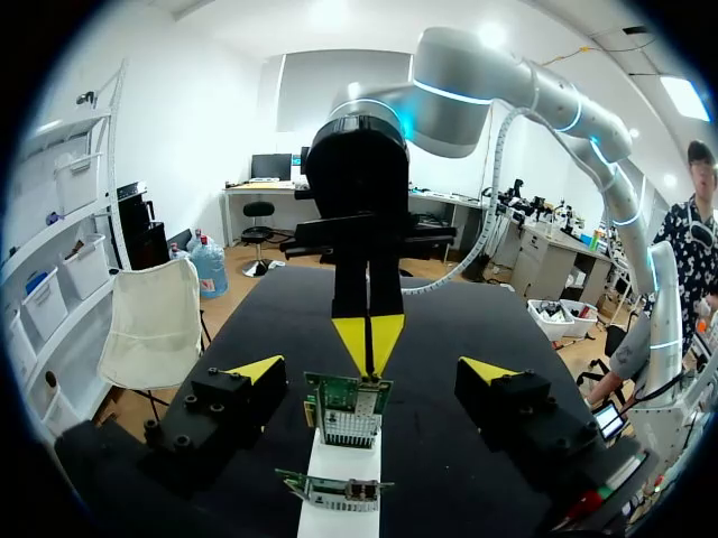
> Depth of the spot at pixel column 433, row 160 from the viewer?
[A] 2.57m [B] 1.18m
[A]
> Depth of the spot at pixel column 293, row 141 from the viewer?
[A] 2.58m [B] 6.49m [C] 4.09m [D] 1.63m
[A]
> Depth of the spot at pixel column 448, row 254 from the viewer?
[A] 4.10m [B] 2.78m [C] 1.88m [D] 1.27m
[B]
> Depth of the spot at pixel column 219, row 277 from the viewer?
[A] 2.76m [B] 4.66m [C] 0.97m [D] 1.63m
[D]
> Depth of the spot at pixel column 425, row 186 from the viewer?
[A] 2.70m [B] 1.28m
[A]
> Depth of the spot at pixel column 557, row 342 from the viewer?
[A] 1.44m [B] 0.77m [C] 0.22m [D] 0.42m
[A]
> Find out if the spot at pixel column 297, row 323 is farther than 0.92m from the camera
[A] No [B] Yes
[A]
